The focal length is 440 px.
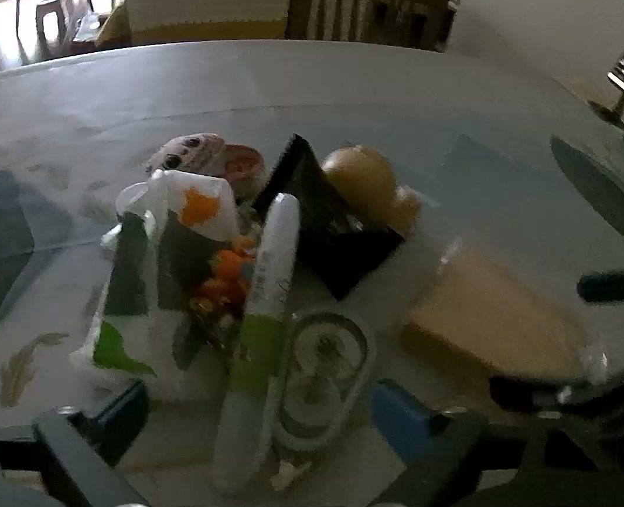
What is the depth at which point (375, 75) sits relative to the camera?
1.599 ft

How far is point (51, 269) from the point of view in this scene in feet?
0.762

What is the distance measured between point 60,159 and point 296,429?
10.80 inches

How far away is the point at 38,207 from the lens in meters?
0.265

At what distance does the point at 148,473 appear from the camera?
0.551 feet

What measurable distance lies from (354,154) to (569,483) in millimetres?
227

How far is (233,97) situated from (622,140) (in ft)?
2.004

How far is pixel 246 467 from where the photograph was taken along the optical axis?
0.556 ft

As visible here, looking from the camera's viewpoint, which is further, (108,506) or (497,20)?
(497,20)

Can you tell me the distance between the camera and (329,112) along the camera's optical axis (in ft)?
1.327

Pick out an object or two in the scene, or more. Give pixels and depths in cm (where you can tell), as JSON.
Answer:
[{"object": "stand", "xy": [617, 108], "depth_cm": 63.3}, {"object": "black pouch", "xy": [324, 235], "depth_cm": 24.3}, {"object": "oval grey case", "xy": [321, 366], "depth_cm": 20.7}, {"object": "white printed bag", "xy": [159, 289]}]

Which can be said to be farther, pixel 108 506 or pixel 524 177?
pixel 524 177

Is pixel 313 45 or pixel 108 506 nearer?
pixel 108 506

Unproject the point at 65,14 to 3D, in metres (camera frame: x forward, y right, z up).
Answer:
(2.690, -1.865, 1.943)

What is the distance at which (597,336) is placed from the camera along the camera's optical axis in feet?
0.894

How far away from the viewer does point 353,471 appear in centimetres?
18.6

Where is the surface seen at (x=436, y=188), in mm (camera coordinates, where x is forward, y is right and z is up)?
(349, 103, 54)

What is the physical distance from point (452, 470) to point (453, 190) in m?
0.311
